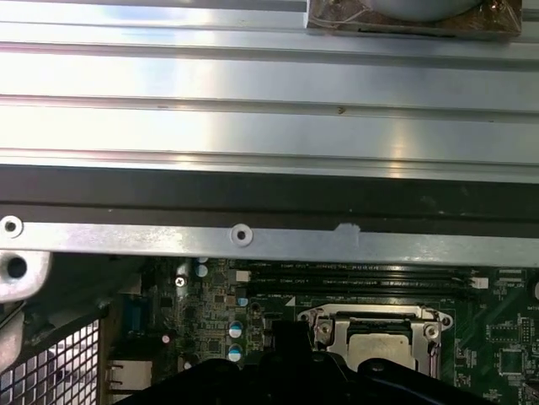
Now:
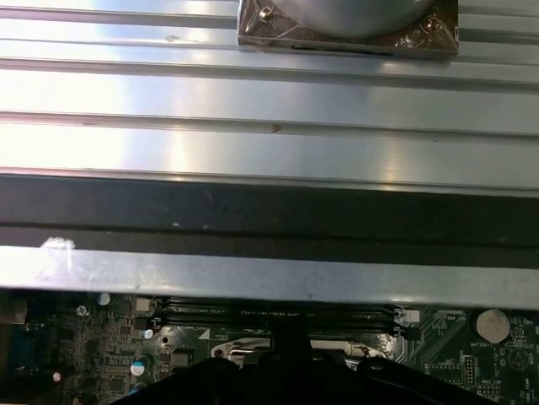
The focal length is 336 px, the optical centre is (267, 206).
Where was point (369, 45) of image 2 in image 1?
[434, 28]
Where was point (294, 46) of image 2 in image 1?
[361, 29]
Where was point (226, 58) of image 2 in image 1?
[295, 41]
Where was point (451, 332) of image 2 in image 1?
[511, 297]
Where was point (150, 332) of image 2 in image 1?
[244, 299]
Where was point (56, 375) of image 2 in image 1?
[164, 337]
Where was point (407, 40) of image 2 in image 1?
[472, 22]
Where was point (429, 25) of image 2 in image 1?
[493, 7]
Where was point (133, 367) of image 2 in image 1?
[231, 330]
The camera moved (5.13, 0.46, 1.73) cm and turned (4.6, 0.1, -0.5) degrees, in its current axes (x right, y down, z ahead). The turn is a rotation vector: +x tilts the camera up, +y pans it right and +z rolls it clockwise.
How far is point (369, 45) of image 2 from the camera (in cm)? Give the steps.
In image 1: (434, 28)
Lens distortion: small
With the camera's turn undone = (434, 28) rotated by (-4.6, -0.1, 0.5) degrees = (428, 63)
Parallax in x = 428 - 369 = 59 px
Pixels from centre = 428 - 267 = 161 px
Depth = (focal length · move right - pixels from centre · move ahead) / parallax = (336 · 5.13 - 161 · 1.73) / 59 = (1723.68 - 278.53) / 59 = 1445.15 / 59 = 24.5 cm
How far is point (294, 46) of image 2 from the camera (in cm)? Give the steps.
In image 1: (361, 29)
Lens distortion: small
With the camera's turn undone = (361, 29) rotated by (-4.6, -0.1, 0.5) degrees = (358, 63)
Parallax in x = 358 - 294 = 64 px
Pixels from centre = 358 - 267 = 91 px
Depth = (focal length · move right - pixels from centre · move ahead) / parallax = (336 · 5.13 - 91 · 1.73) / 64 = (1723.68 - 157.43) / 64 = 1566.25 / 64 = 24.5 cm
